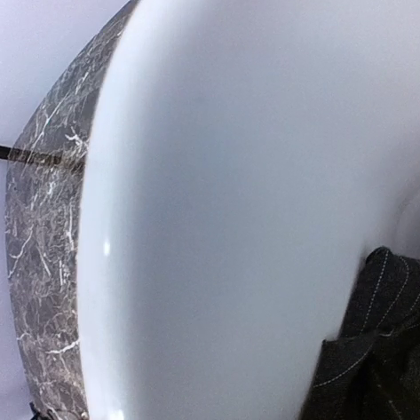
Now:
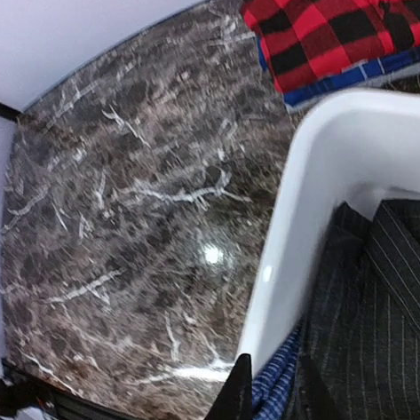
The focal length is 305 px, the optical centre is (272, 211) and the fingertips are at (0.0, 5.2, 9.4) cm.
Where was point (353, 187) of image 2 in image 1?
[397, 194]
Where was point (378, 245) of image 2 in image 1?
out of view
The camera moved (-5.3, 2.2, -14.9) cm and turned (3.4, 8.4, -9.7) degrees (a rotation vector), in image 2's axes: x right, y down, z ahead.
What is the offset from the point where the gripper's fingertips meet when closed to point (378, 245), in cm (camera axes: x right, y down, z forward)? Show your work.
In image 1: out of view, so can't triangulate
Depth by eye ~ 24.1 cm
Right of the camera ~ 8.8 cm
Down from the camera ~ 2.8 cm
From the fingertips = (right, down, depth) - fingertips = (8.8, 2.8, 24.1) - (0.0, 5.2, 9.4) = (8.8, -2.4, 14.7) cm
Between the fingers? no
